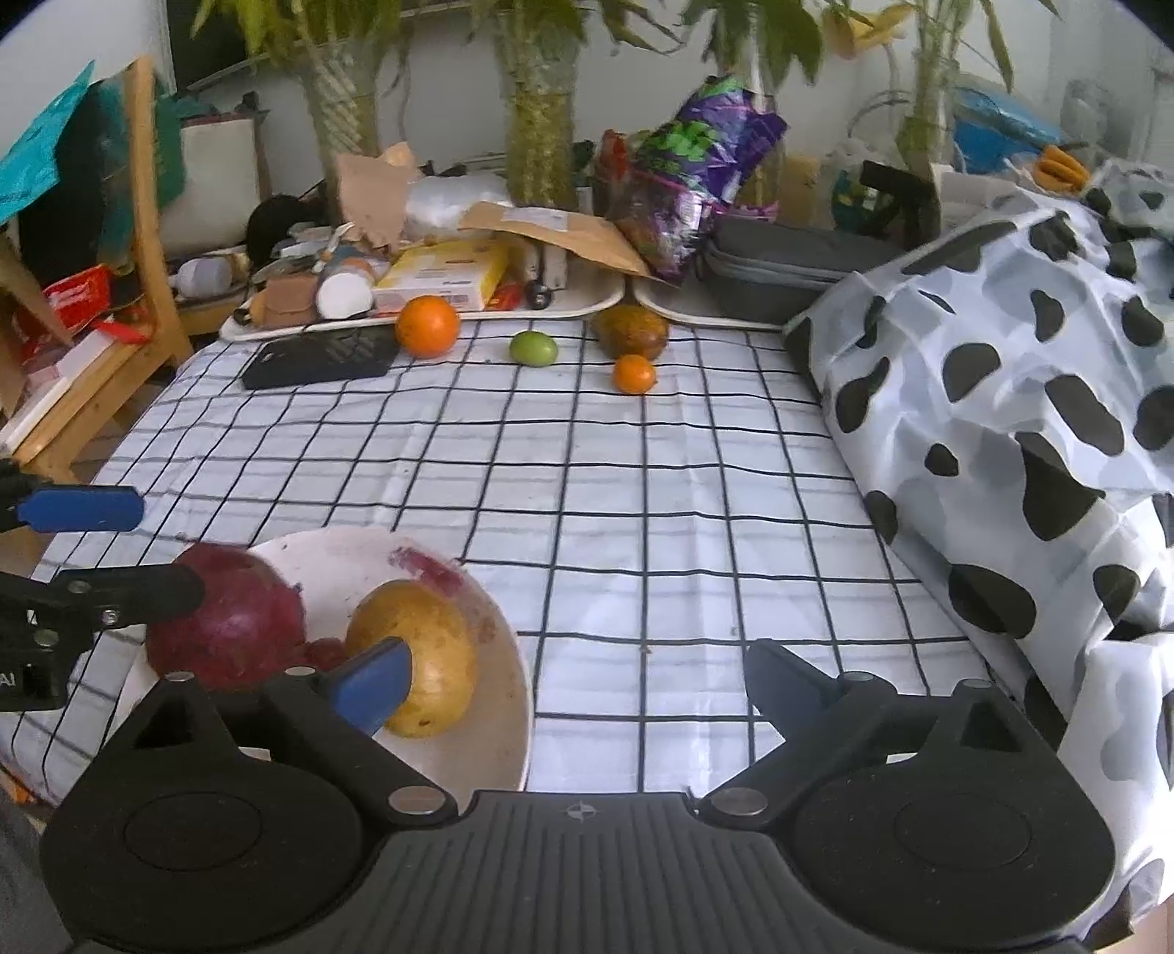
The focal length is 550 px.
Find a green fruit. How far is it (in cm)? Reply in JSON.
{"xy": [532, 349], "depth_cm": 40.1}
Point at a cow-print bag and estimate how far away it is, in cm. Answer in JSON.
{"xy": [992, 379], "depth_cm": 28.1}
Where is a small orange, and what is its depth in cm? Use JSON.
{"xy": [430, 323], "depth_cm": 40.0}
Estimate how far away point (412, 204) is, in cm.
50.6
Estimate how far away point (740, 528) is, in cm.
29.3
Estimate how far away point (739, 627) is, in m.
0.249
